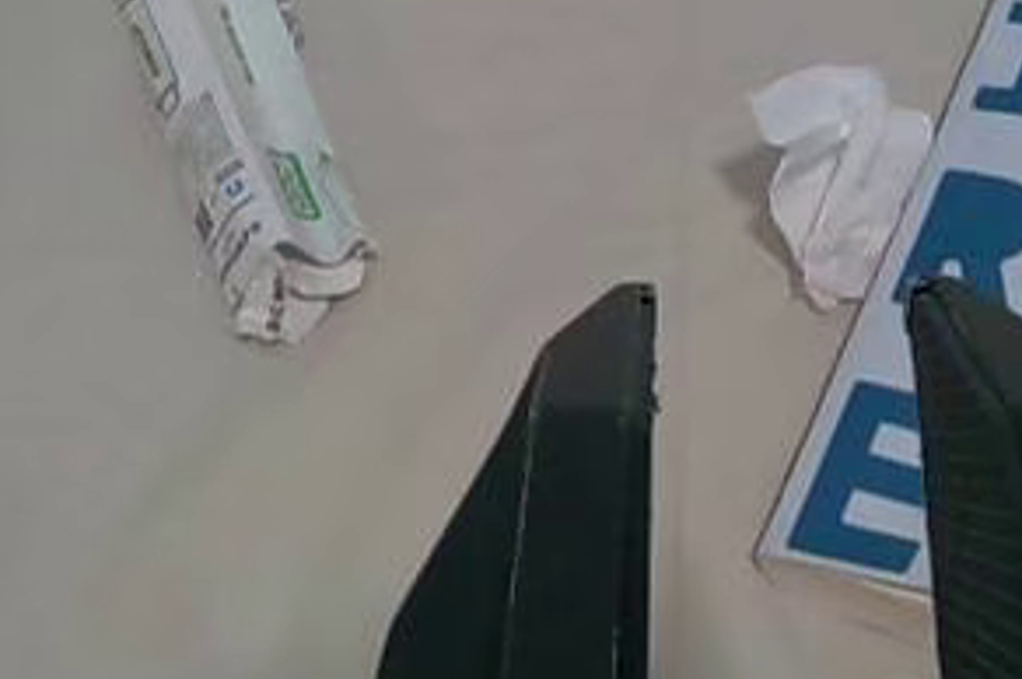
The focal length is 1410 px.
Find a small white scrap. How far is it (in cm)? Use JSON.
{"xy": [264, 183], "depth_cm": 33.7}
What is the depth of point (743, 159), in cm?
33.9
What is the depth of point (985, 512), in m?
0.088
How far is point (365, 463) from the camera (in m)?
0.302
